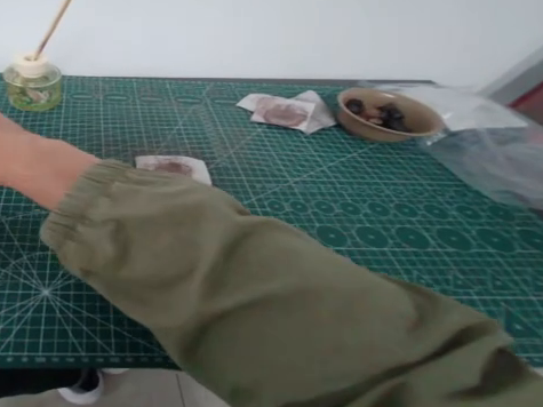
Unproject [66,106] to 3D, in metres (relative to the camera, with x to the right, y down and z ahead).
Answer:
(-0.233, -0.154, 0.382)

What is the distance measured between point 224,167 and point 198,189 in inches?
8.05

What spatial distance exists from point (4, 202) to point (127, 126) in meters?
0.19

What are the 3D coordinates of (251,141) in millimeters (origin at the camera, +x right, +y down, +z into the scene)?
(-17, -97, 464)

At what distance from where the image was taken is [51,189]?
0.19m

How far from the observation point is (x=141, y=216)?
194mm

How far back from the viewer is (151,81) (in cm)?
47.7

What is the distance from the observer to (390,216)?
45.3 cm

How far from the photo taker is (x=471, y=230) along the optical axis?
1.574 ft

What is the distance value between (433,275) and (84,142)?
352 millimetres

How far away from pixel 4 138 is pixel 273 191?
0.933 feet

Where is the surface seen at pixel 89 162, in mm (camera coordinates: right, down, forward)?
(-107, -30, 212)

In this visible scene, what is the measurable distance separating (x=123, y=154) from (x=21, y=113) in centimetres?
15.1

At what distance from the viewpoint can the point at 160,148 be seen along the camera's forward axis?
0.40 meters

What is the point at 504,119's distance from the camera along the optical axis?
605 millimetres

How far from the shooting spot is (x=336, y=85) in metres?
0.62

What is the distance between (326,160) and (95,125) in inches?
10.75

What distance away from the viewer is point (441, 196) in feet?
1.65
